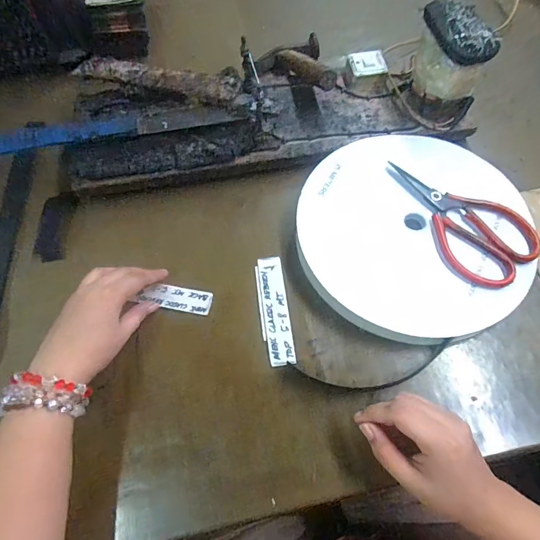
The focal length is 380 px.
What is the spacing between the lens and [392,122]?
0.475 metres

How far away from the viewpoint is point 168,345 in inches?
15.34

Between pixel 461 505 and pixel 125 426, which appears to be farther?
pixel 125 426

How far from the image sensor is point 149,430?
1.160 feet

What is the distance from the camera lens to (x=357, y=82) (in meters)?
0.500

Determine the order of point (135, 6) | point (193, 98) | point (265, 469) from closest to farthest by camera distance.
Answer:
point (265, 469), point (193, 98), point (135, 6)

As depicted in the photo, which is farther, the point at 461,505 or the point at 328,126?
the point at 328,126

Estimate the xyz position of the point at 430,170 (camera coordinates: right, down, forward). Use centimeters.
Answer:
(18.5, -11.4, 43.2)

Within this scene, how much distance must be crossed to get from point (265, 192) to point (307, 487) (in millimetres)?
313

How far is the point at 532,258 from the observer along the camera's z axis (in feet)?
1.275

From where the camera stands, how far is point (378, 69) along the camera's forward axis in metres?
0.488

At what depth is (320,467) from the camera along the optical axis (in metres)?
0.336

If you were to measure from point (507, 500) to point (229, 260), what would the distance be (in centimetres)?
32.8

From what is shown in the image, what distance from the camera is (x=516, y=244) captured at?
0.398 meters

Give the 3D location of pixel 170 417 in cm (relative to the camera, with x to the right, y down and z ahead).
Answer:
(-9.6, 14.1, 36.0)

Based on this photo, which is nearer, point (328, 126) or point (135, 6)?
point (328, 126)

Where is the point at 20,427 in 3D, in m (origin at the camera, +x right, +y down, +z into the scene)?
(-0.184, 0.116, 0.276)

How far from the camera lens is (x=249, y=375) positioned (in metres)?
0.373

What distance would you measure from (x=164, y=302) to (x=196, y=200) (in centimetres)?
13.0

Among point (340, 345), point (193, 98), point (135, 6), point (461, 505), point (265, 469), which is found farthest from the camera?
point (135, 6)

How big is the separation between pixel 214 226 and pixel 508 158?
1.248 ft

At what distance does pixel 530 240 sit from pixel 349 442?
28.0 centimetres

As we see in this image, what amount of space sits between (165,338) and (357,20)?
2.176 ft
